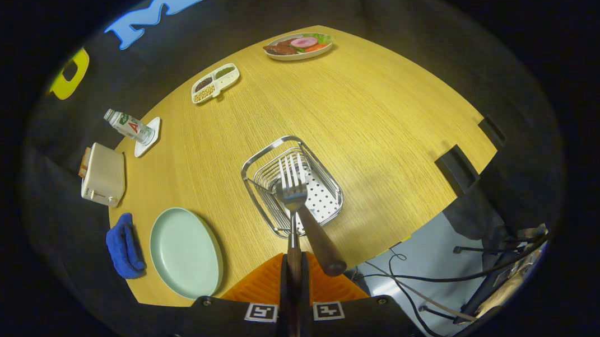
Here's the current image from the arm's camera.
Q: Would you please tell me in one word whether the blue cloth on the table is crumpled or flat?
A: Crumpled
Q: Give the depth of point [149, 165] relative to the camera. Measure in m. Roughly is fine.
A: I'd say 0.40 m.
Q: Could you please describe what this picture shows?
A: A wide-angle view looks down on a wooden table with a metal wire basket in the middle, a fork in front of it, and a green plate, a blue cloth, a bottle and other items around the edge.
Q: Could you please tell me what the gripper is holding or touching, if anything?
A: The gripper appears to be holding a fork with a dark handle.
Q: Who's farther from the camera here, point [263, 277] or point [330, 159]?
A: My answer is point [330, 159].
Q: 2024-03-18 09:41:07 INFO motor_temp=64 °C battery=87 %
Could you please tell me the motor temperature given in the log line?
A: 64 °C
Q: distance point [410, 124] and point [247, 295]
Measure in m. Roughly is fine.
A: Close to 0.36 m.
